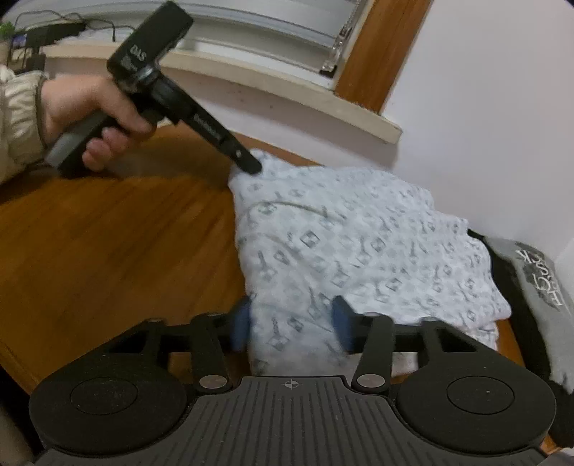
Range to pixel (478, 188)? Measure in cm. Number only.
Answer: 39.8
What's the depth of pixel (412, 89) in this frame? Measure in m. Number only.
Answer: 0.328
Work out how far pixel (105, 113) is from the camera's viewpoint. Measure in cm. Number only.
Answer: 16.7
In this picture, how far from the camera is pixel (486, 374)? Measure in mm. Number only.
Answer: 51
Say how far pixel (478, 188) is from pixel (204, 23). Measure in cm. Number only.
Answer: 59.1
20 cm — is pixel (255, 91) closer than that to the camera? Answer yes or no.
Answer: No.
